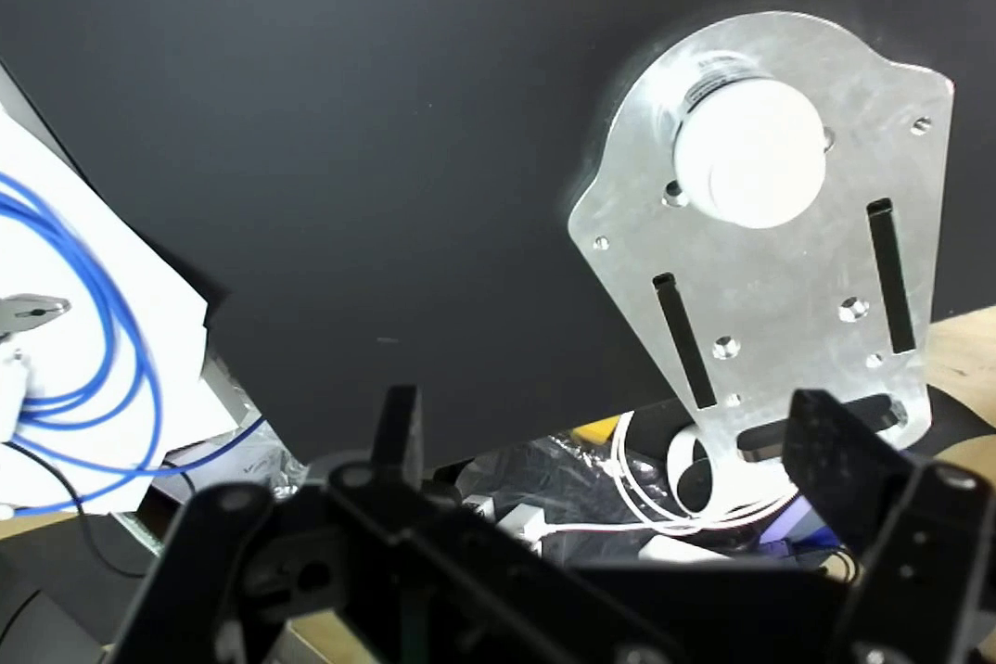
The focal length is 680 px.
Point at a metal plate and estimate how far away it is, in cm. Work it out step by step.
Position in the image: (767, 280)
Edges: (570, 217), (938, 243)
Size in the image = sqrt((938 - 570)^2 + (243 - 217)^2) = 369 px
True size: about 19.2 cm
Depth = focal length * true size / size in the image = 680 * 19.2 / 369 = 35.4 cm
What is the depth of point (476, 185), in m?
0.382
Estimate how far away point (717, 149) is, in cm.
26.8
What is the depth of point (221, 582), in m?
0.088
